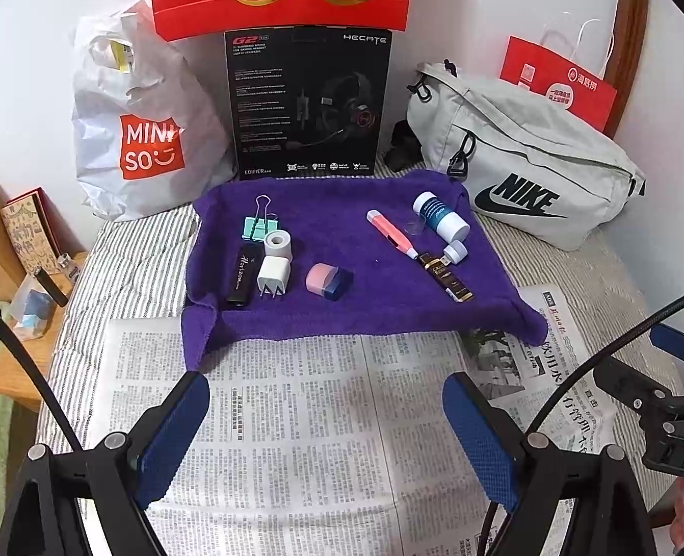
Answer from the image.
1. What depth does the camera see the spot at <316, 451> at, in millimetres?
223
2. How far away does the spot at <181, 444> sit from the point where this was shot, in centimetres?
7.8
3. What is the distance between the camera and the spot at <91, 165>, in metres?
0.301
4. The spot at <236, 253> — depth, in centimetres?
35.0
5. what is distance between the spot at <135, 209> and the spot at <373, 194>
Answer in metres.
0.338
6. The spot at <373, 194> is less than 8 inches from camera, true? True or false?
false
